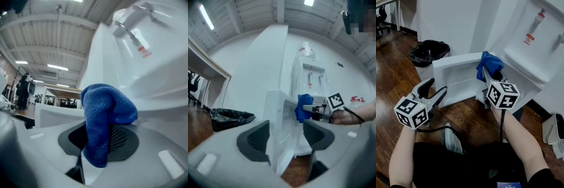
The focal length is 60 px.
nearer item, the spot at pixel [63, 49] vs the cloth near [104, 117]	the cloth near [104, 117]
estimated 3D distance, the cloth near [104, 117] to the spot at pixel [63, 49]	133 in
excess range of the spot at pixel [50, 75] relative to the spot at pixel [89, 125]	143 in
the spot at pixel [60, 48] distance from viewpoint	82 in
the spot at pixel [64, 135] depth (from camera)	2 in
